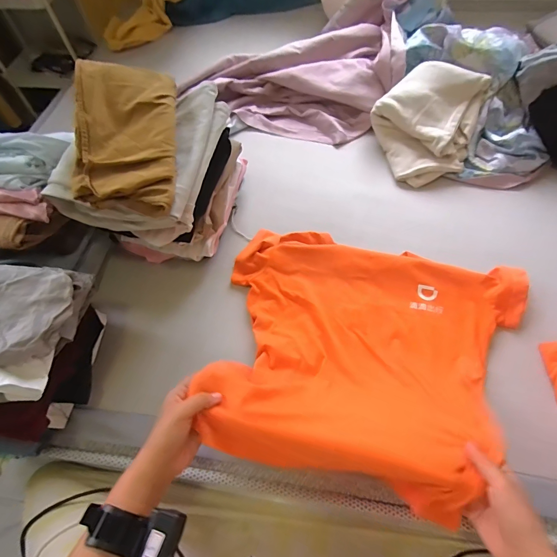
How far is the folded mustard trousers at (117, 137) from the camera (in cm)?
56.0
